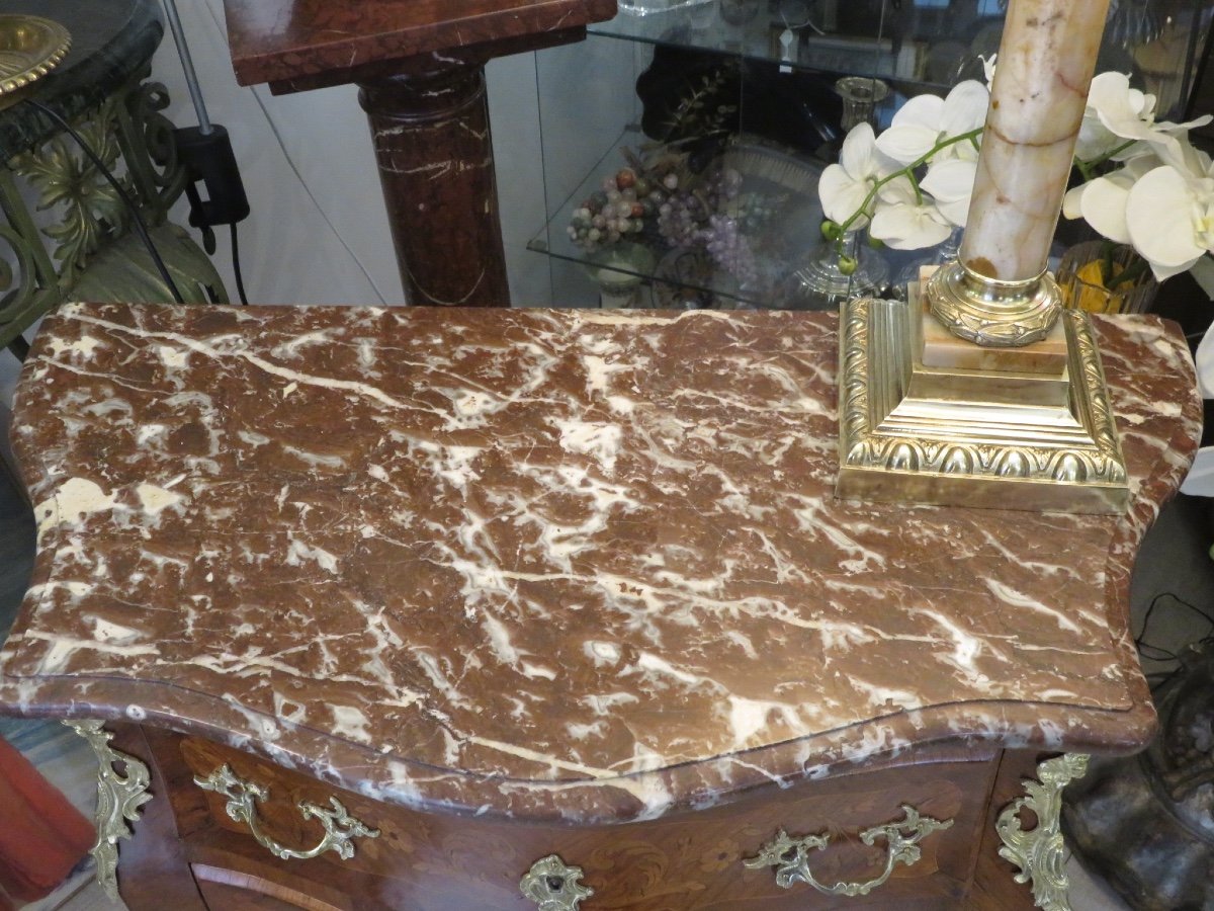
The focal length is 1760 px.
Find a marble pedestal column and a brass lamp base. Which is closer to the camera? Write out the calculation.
Marble pedestal column: at (438, 183), depth ~ 164.4 cm
Brass lamp base: at (973, 415), depth ~ 125.6 cm
Compare the depths: 125.6 < 164.4
Answer: brass lamp base
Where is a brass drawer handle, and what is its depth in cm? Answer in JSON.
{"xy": [800, 850], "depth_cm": 127.2}
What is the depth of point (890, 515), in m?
1.271
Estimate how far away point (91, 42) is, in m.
1.586
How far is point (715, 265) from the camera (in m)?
1.941
